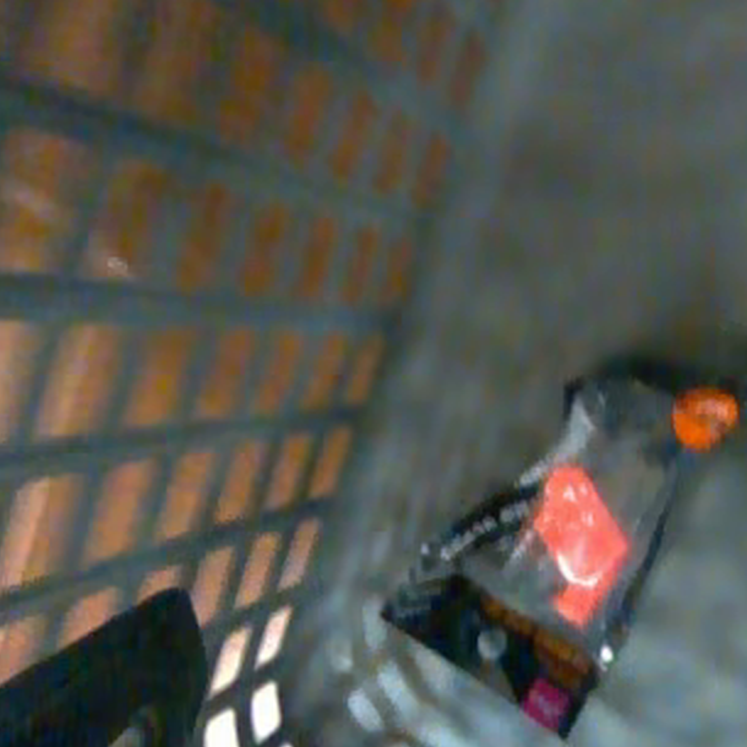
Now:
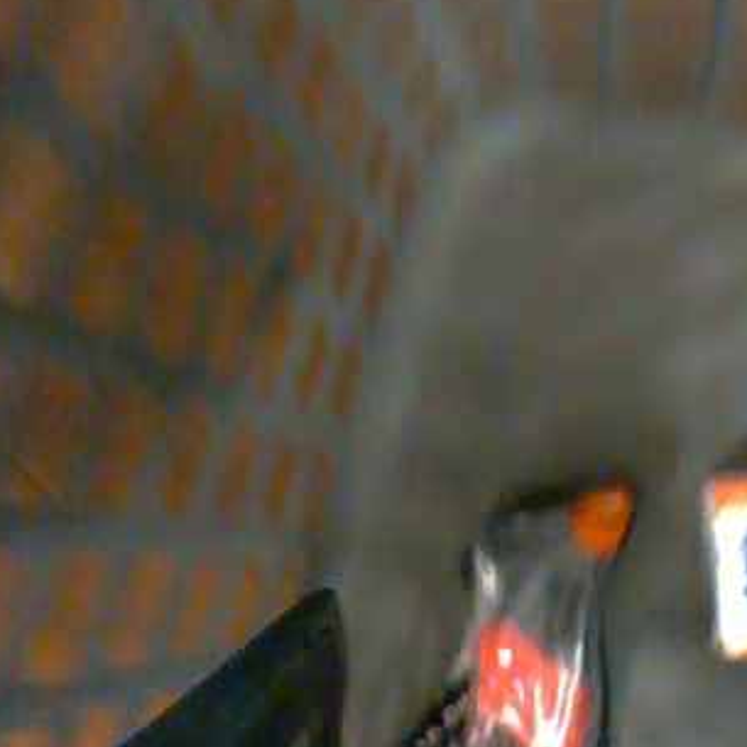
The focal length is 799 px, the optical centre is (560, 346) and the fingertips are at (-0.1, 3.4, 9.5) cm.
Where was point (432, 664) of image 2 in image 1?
[492, 453]
